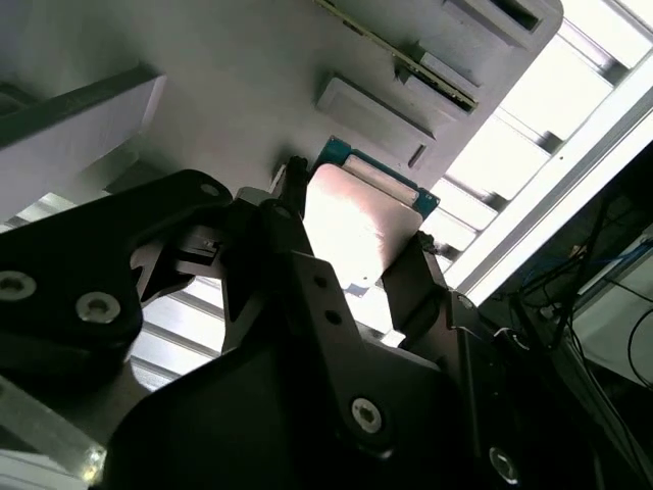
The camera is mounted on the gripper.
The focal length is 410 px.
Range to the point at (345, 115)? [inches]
approx. 7.2 in
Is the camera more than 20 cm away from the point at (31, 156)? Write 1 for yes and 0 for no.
0
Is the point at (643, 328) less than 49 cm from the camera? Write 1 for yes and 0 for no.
0
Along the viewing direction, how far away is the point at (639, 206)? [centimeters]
approx. 107.0 cm
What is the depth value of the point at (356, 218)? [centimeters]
approx. 14.0 cm
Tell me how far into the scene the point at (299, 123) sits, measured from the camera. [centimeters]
approx. 19.9 cm
